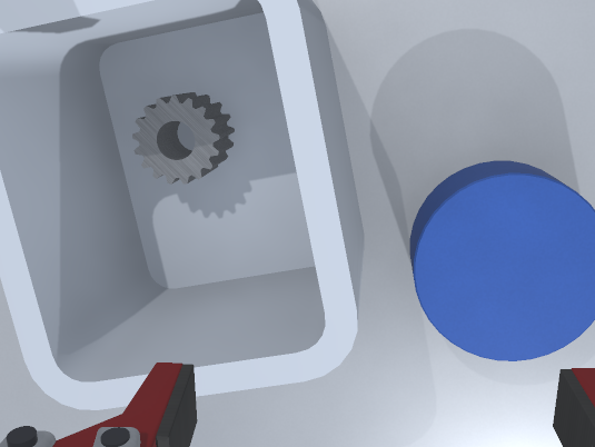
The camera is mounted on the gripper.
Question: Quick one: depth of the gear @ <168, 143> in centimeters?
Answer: around 21.5 centimetres

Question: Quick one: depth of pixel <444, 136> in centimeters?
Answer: around 22.0 centimetres

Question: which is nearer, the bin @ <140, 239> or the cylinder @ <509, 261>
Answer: the cylinder

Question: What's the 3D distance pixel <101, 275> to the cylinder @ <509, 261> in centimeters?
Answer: around 11.9 centimetres

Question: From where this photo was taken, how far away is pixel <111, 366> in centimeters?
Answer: around 17.8 centimetres

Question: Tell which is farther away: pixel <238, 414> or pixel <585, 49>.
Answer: pixel <238, 414>

